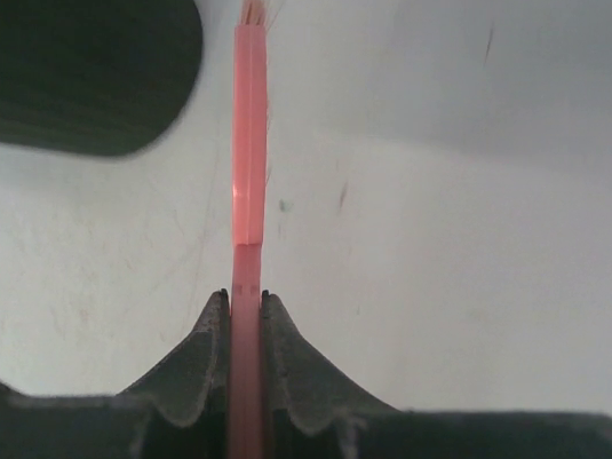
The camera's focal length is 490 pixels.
Which has the larger distance to the camera, the spot at pixel (x=236, y=6) or the spot at pixel (x=21, y=82)? Answer in a sentence.
The farther one is the spot at pixel (x=236, y=6).
Compare the depth of the spot at pixel (x=432, y=387) and the spot at pixel (x=39, y=82); which is closer to the camera? Answer in a sentence.
That's the spot at pixel (x=39, y=82).
Measured from the camera, is the spot at pixel (x=251, y=192) farther than the spot at pixel (x=440, y=330)? Return a boolean.
false
Estimate, in the real 3D scene, the distance from the spot at pixel (x=356, y=121) to the spot at pixel (x=440, y=330). I need it in metres. A rough figure will do. Tell me briefly.
approx 0.16m
Quick sanity check: the spot at pixel (x=356, y=121) more than 0.6m out from the camera? Return a boolean.
false
